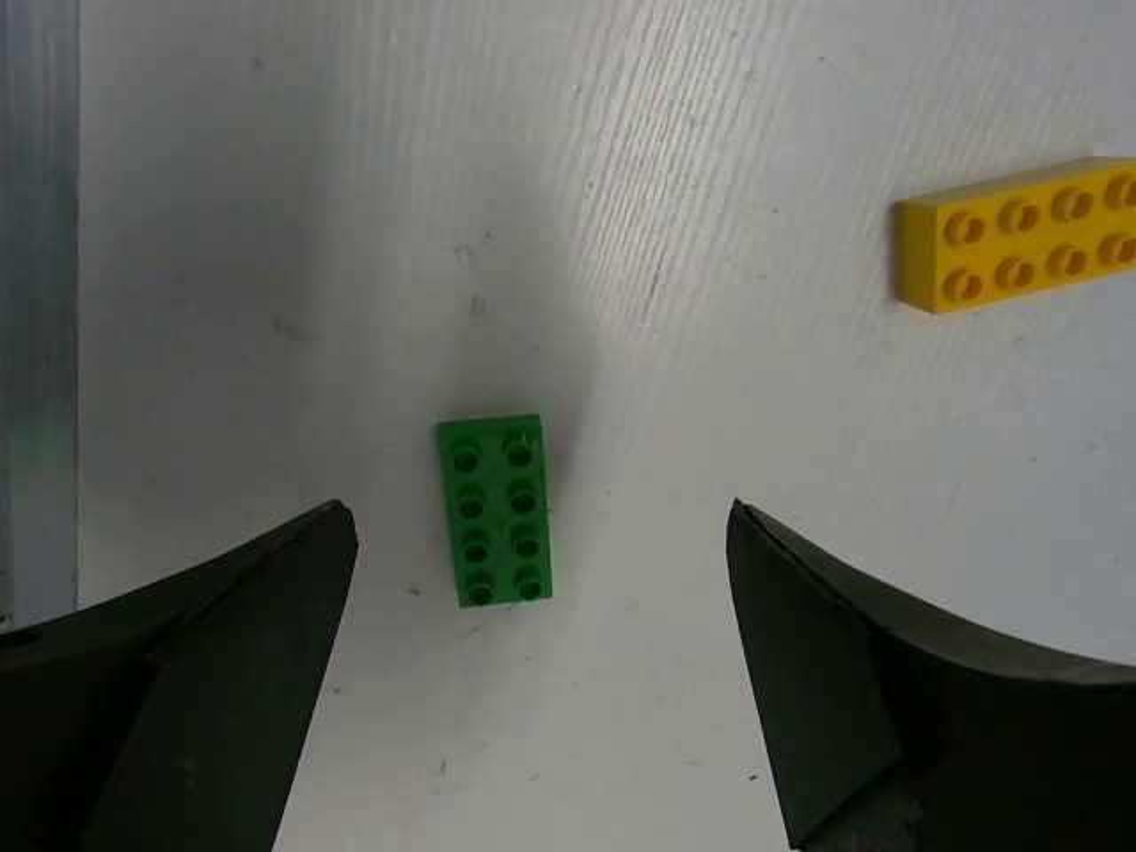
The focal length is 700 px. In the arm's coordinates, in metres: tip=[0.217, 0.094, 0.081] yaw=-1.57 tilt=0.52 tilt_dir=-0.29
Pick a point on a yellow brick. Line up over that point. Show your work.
Yellow brick: pixel (980, 244)
Going straight down, the gripper lands at: (510, 402)
Error right in the image: about 0.129 m
Error up in the image: about 0.050 m
Image right, in the arm's axes = (cos(yaw), sin(yaw)) = (cos(-1.57), sin(-1.57)) = (0.001, -1.000)
Image up, in the arm's axes = (-sin(yaw), cos(yaw)) = (1.000, 0.001)
Move = error right * image right + error up * image up = 0.129 * (0.001, -1.000) + 0.050 * (1.000, 0.001) = (0.050, -0.129) m
Goal = tip + move = (0.217, 0.094) + (0.050, -0.129) = (0.267, -0.035) m
Length of the move = sqrt(0.050^2 + (-0.129)^2) = 0.138 m
Already lined up (within 0.02 m)? 0.138 >= 0.02, so no
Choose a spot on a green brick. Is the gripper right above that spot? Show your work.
Green brick: pixel (494, 489)
Going straight down, the gripper lands at: (510, 402)
Error right in the image: about -0.007 m
Error up in the image: about -0.025 m
Image right, in the arm's axes = (cos(yaw), sin(yaw)) = (cos(-1.57), sin(-1.57)) = (0.001, -1.000)
Image up, in the arm's axes = (-sin(yaw), cos(yaw)) = (1.000, 0.001)
Move = error right * image right + error up * image up = -0.007 * (0.001, -1.000) + (-0.025) * (1.000, 0.001) = (-0.025, 0.007) m
Goal = tip + move = (0.217, 0.094) + (-0.025, 0.007) = (0.192, 0.101) m
Length of the move = sqrt((-0.025)^2 + 0.007^2) = 0.026 m
Lined up (within 0.02 m)? 0.026 >= 0.02, so no
